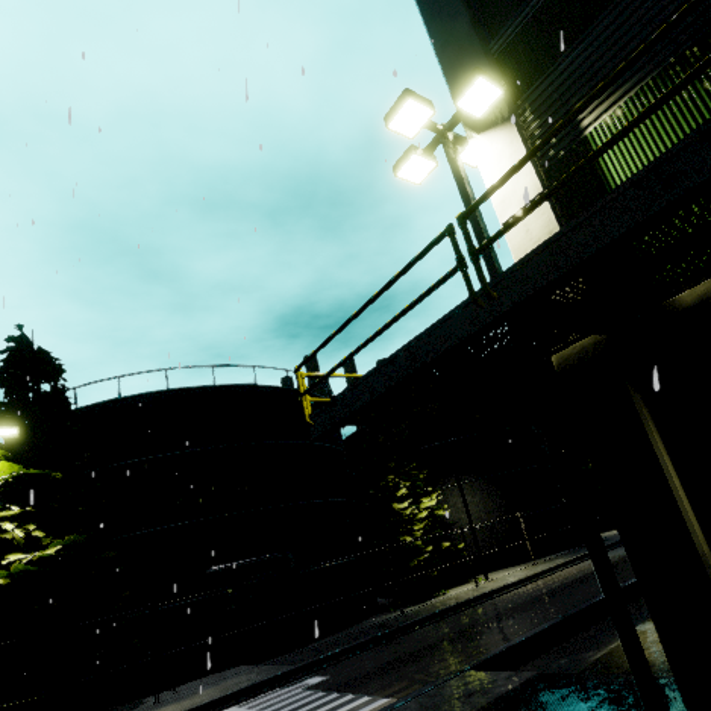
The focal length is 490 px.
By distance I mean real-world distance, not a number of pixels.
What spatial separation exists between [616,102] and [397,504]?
24.3 m

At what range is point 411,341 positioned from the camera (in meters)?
6.02

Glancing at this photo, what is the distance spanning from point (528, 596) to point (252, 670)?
1077cm

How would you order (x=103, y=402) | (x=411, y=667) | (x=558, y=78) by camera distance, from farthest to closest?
(x=103, y=402) → (x=411, y=667) → (x=558, y=78)

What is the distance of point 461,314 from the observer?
541cm

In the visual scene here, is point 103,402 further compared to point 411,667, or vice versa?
point 103,402

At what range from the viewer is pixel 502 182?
4.91 metres

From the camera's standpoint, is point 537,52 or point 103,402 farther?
point 103,402

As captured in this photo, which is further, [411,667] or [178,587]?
[178,587]

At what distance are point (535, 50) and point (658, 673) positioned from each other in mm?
10567

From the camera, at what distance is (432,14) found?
33.7 feet

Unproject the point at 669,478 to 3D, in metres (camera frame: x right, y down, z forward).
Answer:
(4.11, 1.61, 5.95)

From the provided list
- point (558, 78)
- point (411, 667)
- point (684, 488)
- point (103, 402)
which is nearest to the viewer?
point (684, 488)

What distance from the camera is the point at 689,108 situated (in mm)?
6284

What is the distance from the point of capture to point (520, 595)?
19.3 m

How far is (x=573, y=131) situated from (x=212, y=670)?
21.4 metres

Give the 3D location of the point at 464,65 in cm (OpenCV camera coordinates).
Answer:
(214, -551, 944)

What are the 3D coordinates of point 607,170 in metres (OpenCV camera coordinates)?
(3.81, -2.76, 7.16)

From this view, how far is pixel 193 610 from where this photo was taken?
19.6m

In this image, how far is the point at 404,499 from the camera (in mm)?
31220

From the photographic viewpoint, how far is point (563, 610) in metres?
14.3

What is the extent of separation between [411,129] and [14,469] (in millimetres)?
17432

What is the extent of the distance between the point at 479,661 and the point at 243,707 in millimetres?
7231
